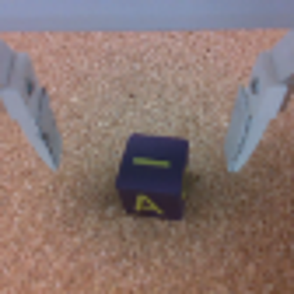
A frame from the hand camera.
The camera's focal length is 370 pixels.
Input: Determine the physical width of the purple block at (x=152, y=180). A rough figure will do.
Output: 3cm
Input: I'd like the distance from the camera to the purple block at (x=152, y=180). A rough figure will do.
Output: 19cm
